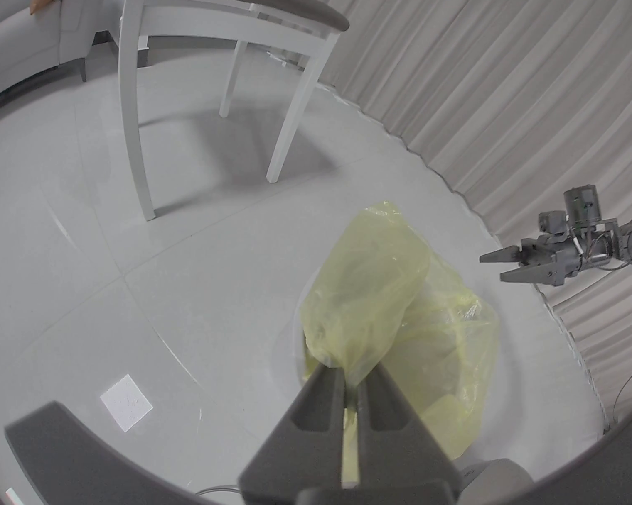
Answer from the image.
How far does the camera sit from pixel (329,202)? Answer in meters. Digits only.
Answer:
0.645
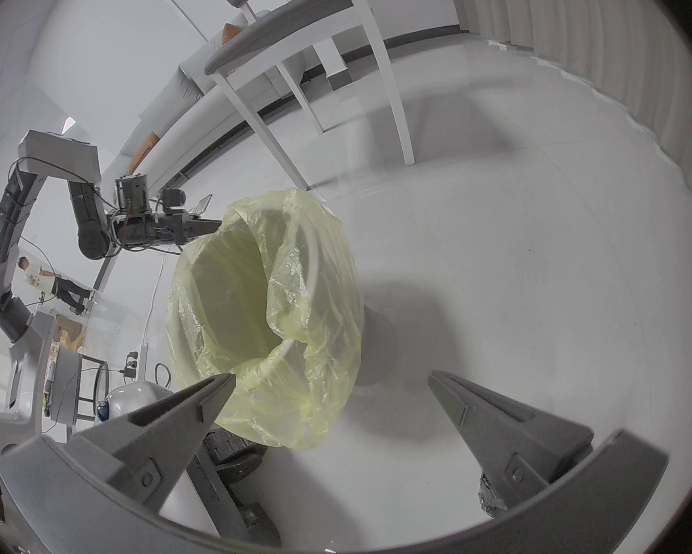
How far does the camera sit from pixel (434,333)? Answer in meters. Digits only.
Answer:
0.331
